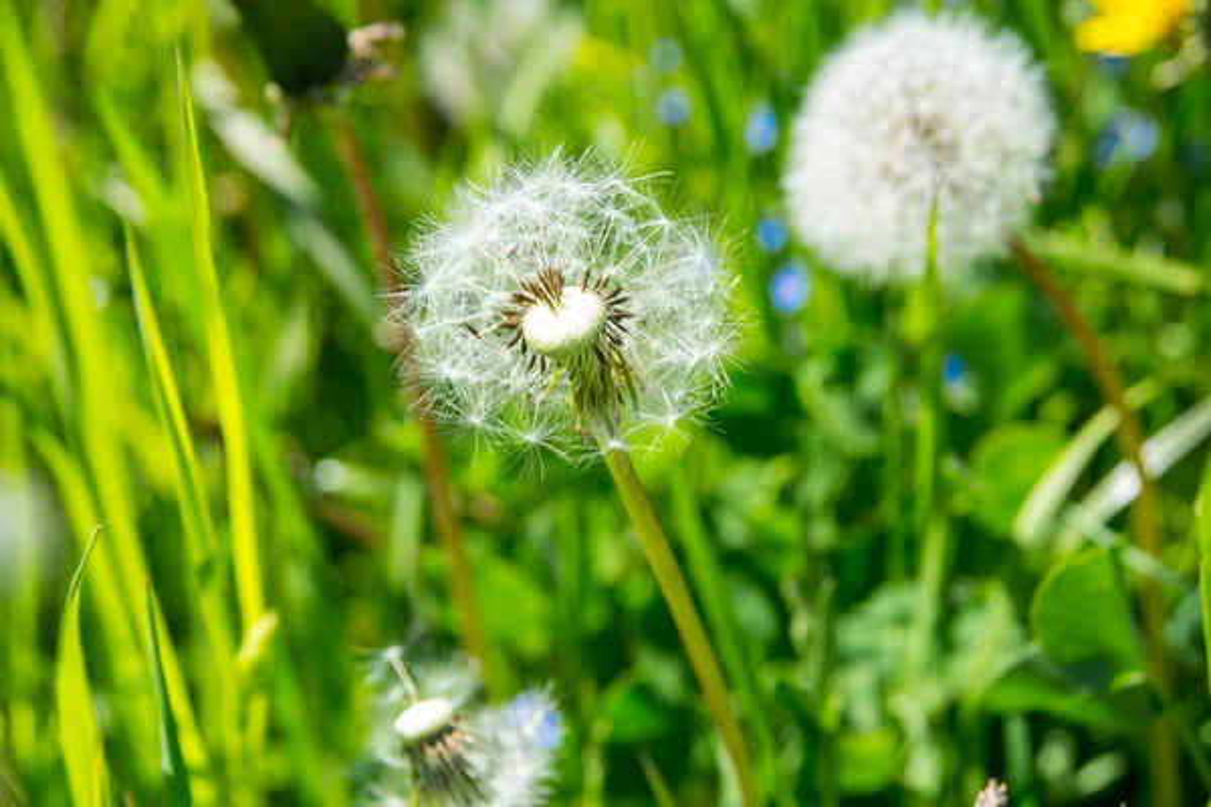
Guess how far the blade of grass near (225,418) is from the lens.
Approximately 13.1 inches

In this photo, does the point at (963,434) lie less than 30 inches from the point the shot was taken from? (Y/N)
Y

Which one is less deep in the scene, the thin plant stalk near (426,424) or the point at (818,281)?
The thin plant stalk near (426,424)

Please determine how far apart the thin plant stalk near (426,424) and the blade of grass near (225,418) are.
Approximately 1.6 inches

How far into the scene is the point at (289,182), counting from the camera?
Approximately 15.7 inches

Estimate the distance between the camera and the point at (905,505).
Approximately 14.6 inches

Can you estimate how far the point at (963,434) is from the point at (289,182)?
Approximately 5.3 inches

